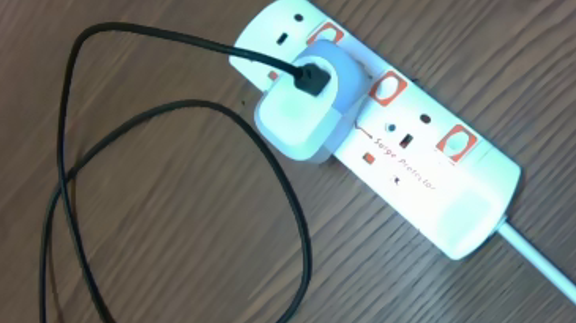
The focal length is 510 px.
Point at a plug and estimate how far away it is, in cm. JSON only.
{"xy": [310, 104], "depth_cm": 29.0}
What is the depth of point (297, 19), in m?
0.332
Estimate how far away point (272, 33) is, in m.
0.337
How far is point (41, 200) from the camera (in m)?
0.430
